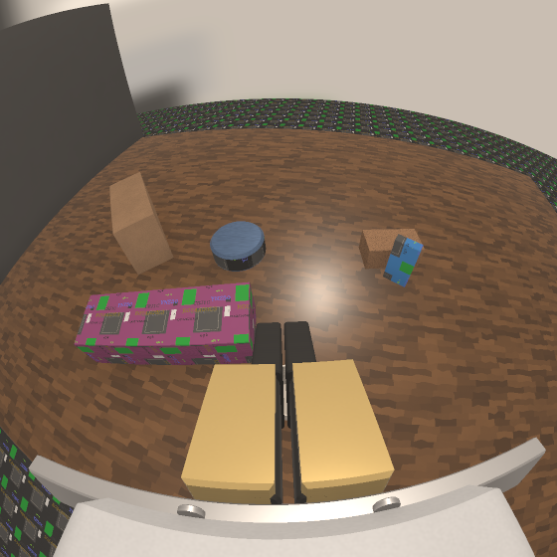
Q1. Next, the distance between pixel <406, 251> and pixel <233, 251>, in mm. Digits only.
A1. 241

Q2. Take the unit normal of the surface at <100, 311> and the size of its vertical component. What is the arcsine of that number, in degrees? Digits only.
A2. 90

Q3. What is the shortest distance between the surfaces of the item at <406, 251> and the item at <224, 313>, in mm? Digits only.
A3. 192

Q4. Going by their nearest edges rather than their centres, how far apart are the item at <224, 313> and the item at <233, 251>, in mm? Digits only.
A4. 65

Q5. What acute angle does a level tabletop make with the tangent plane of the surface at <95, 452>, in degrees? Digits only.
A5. 0

